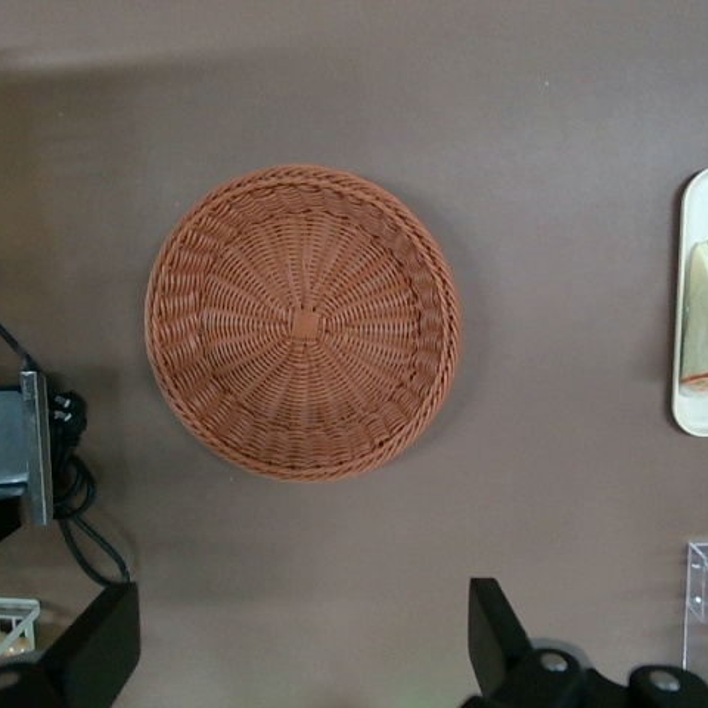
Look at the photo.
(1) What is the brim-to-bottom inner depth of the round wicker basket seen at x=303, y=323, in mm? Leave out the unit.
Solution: 41
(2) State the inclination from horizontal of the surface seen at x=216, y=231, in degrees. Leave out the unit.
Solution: 47
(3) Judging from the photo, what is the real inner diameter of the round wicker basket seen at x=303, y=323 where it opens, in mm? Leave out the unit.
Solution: 275
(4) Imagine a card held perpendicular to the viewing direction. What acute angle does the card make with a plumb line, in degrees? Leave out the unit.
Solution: 79
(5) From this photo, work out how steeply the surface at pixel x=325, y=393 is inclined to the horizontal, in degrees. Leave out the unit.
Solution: 1
